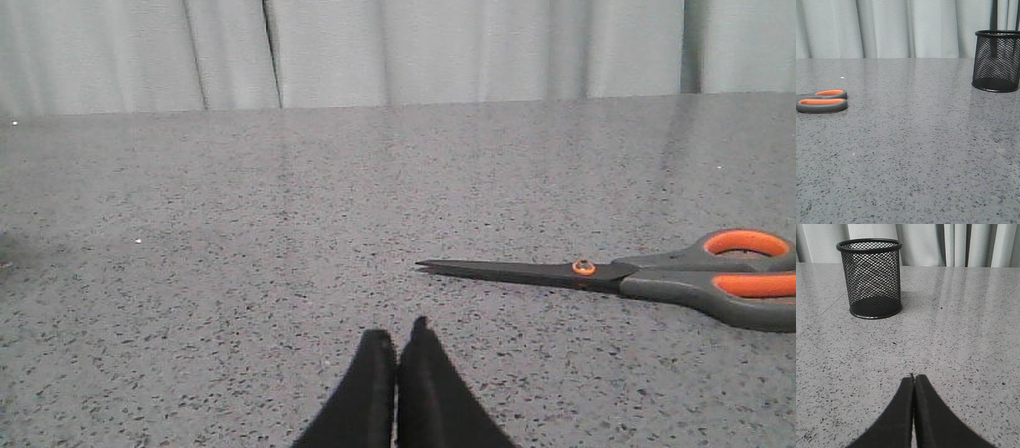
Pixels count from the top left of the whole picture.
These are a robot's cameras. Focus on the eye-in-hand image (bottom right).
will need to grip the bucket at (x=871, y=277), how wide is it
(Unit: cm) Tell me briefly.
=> That'd be about 7.8 cm.
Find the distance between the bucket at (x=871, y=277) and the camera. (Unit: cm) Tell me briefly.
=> It's 31.4 cm away.
